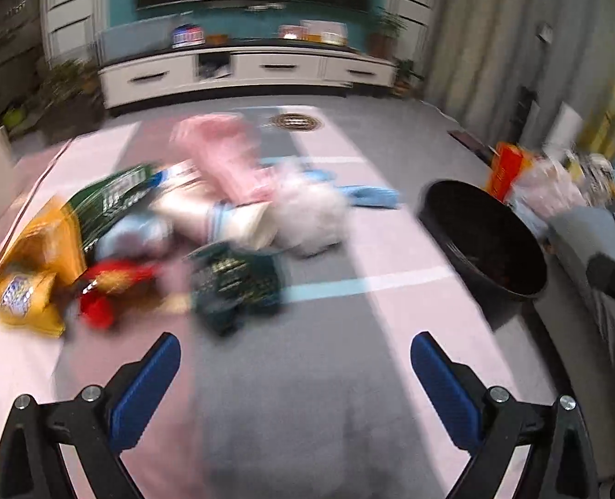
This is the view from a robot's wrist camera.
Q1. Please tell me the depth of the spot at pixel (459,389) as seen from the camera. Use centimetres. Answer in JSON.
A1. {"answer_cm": 7.0}

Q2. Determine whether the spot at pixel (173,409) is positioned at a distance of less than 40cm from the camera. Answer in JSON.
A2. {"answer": true}

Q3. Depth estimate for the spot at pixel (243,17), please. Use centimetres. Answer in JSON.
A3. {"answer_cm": 140.6}

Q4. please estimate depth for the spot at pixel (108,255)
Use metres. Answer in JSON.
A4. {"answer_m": 0.203}

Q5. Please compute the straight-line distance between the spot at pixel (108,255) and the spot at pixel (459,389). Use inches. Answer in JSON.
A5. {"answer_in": 10.2}

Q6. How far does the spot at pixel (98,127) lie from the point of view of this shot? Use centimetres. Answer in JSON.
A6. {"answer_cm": 125.4}

